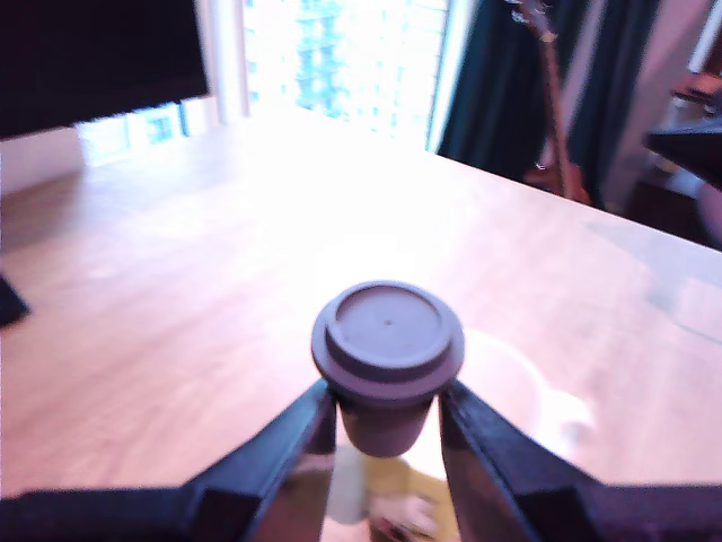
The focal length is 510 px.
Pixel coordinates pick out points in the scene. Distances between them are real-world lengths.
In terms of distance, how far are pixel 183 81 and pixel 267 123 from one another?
11.22 inches

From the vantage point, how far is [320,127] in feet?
2.229

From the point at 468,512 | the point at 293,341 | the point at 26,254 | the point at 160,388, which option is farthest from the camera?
the point at 26,254

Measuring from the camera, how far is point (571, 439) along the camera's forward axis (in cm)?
23.5

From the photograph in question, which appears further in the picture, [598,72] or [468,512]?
[598,72]

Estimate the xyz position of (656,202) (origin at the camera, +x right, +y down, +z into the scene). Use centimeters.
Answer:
(95.7, -22.1, 166.7)

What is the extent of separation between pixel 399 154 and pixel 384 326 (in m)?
0.542

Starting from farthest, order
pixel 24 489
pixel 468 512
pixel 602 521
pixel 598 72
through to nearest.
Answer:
pixel 598 72 → pixel 24 489 → pixel 468 512 → pixel 602 521

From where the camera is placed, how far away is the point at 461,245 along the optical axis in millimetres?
460

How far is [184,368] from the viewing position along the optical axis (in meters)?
0.324

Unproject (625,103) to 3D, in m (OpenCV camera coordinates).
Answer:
(0.796, -0.504, 1.546)

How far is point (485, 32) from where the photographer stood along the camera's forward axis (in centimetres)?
105.1

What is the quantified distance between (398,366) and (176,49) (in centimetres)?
36.7

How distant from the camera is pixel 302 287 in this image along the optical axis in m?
0.397

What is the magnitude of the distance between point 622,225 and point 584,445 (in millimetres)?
288

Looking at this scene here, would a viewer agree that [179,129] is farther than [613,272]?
Yes

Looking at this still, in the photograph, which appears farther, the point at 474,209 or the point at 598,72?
the point at 598,72

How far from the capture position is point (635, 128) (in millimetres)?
1626

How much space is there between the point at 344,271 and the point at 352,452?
0.167 meters

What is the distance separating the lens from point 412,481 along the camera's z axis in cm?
19.6

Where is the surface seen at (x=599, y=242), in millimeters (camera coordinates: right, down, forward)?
(224, -27, 481)

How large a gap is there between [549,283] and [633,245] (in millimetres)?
119

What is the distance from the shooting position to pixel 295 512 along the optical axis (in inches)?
3.62
